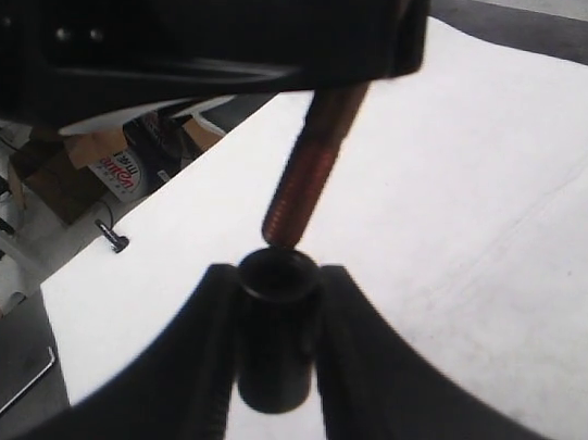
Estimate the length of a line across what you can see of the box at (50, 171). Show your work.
Real size ~ 33.8 cm
Edges: (24, 145), (87, 208)
Size in the image = sqrt((87 - 24)**2 + (208 - 145)**2) = 89 px
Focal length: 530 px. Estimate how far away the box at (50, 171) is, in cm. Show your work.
Depth = focal length * real size / size in the image = 530 * 33.8 / 89 = 201.3 cm
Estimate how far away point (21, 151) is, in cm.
207.7
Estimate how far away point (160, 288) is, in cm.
58.5
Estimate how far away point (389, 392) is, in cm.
7.1
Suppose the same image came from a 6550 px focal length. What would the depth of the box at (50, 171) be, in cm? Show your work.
Depth = focal length * real size / size in the image = 6550 * 33.8 / 89 = 2487.5 cm
